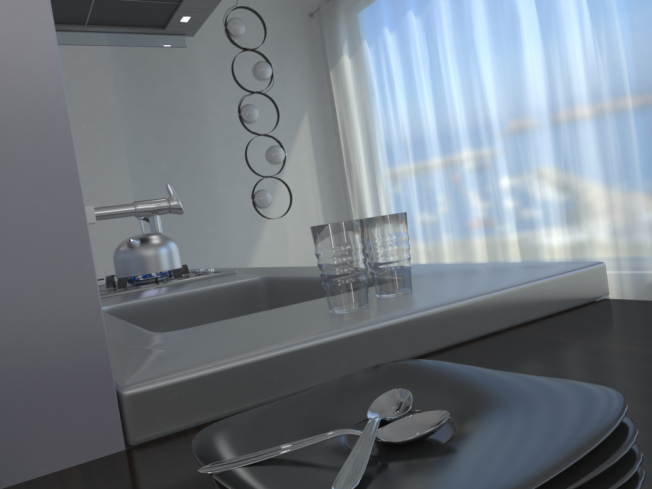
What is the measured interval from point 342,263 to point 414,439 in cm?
41

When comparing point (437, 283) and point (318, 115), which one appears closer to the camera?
point (437, 283)

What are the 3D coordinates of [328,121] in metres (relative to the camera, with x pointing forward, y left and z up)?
(5.59, -0.03, 1.22)

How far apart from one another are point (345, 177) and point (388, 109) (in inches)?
37.7

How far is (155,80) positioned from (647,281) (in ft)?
13.0

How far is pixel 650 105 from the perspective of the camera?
9.30ft

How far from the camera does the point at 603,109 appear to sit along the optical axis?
10.0ft

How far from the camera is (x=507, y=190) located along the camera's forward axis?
370 cm

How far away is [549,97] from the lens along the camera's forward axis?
3.33m

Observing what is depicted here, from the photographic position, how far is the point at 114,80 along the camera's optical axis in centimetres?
461

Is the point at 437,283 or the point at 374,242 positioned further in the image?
the point at 437,283

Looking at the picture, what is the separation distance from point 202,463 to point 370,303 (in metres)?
0.47

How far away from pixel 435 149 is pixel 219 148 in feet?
6.35

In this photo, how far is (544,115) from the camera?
11.1 ft

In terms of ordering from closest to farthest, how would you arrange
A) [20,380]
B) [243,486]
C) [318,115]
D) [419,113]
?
[243,486]
[20,380]
[419,113]
[318,115]

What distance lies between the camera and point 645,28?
2804 millimetres

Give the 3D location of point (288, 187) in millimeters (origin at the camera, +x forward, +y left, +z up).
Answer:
(4607, 309, 465)

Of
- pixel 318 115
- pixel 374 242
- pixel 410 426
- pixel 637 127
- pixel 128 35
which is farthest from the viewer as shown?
pixel 318 115

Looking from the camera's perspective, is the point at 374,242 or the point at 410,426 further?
the point at 374,242

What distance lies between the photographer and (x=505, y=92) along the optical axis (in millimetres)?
3604

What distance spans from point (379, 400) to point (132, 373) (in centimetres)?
28

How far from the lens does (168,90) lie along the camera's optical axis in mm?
4826

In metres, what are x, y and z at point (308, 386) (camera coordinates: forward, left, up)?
(0.61, 0.02, -0.15)
